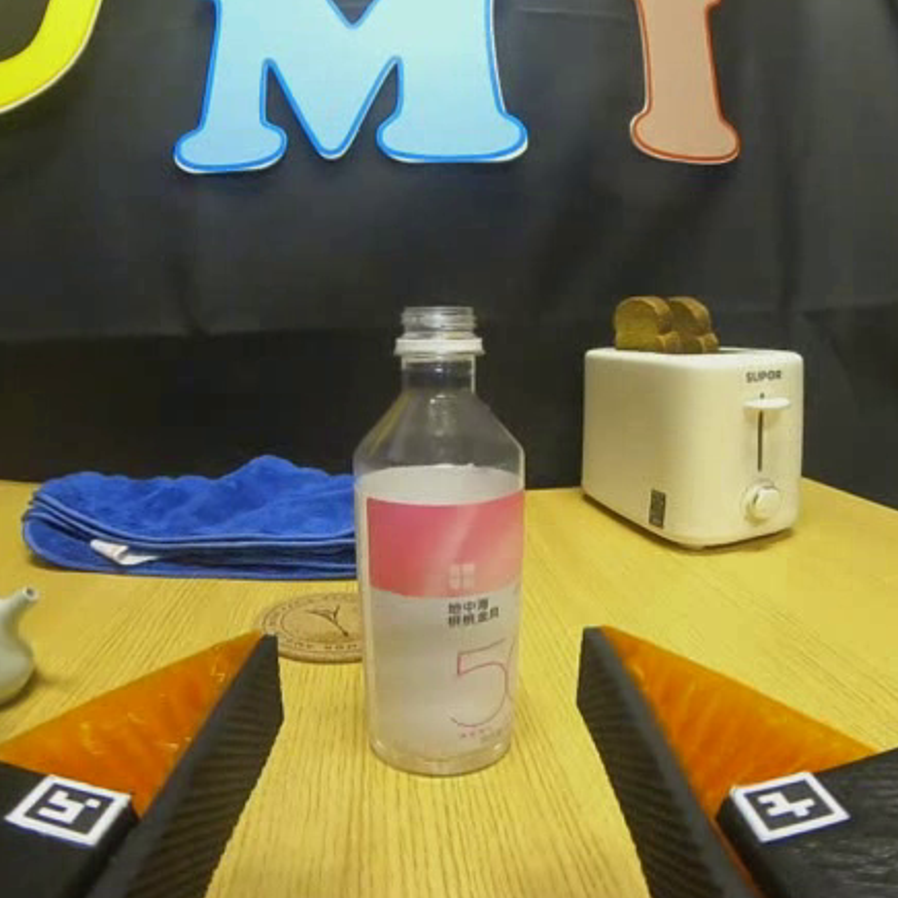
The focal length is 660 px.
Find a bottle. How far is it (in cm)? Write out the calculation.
Location: (437, 464)
Endpoints: (357, 540), (522, 540)
Size in the image = 522 − 357 = 165 px
Physical size ≈ 5.3 cm
Depth = focal length × physical size / size in the image = 660 × 5.3 / 165 = 21.2 cm
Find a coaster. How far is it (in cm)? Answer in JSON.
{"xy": [309, 618], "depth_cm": 34.7}
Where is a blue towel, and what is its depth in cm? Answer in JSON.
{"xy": [246, 526], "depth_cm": 43.6}
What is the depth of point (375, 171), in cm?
61.4
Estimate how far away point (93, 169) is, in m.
0.591
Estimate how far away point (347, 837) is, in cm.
16.8
